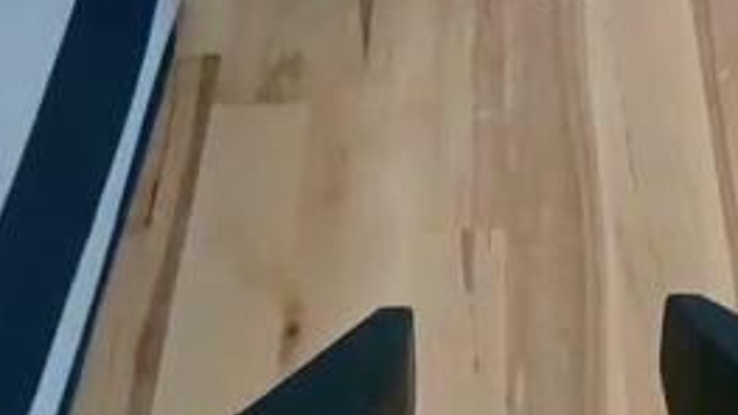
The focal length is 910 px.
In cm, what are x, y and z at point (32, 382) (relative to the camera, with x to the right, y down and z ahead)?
(-11.7, 6.1, 33.0)

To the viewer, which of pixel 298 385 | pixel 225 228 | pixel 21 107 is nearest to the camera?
pixel 298 385

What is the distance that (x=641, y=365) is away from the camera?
1.089 ft

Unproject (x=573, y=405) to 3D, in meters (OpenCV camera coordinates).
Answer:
(0.076, 0.072, 0.329)

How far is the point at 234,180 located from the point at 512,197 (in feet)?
0.398

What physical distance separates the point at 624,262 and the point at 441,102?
4.36 inches

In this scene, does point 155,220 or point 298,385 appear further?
point 155,220

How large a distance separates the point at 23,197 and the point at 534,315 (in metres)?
0.187

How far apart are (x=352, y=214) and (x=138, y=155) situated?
102mm

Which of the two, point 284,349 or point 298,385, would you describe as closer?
point 298,385

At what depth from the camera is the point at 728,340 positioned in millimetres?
88

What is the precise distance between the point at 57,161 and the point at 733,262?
0.257 meters

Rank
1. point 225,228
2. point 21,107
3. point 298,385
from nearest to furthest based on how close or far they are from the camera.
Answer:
point 298,385, point 21,107, point 225,228

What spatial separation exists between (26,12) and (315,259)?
143mm

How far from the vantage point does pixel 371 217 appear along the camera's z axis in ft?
1.257

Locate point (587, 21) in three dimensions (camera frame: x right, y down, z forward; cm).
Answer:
(10.4, -8.8, 41.9)

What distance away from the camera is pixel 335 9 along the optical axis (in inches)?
17.53

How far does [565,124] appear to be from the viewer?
0.391 metres

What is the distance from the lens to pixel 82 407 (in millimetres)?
360

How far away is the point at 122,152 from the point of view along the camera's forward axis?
394 mm

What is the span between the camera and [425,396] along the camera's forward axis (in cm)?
34.0

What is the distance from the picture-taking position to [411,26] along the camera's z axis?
1.419ft
